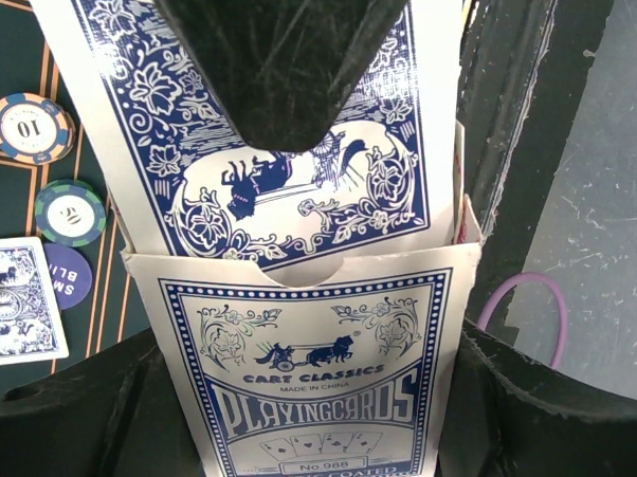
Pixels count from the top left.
Approaching the blue-backed deck to sweep it apart from the purple blind button at x=66, y=276: come at it from the left or right, in camera terms?
left
Of the two upright gridlines in a rule-of-thirds overlay, which one, left or right, is closer to the green chip at x=69, y=213?
left
If the frame stays fixed, which way must the picture move to put the purple blind button at x=66, y=276 in the centre, right or left?
right
Is the green chip at x=69, y=213 farther from the right or left edge of the photo?
right
Assuming the green chip at x=69, y=213 and the blue-backed deck were identical in real size, which would cover more pixels, the blue-backed deck or the green chip at x=69, y=213?
the blue-backed deck
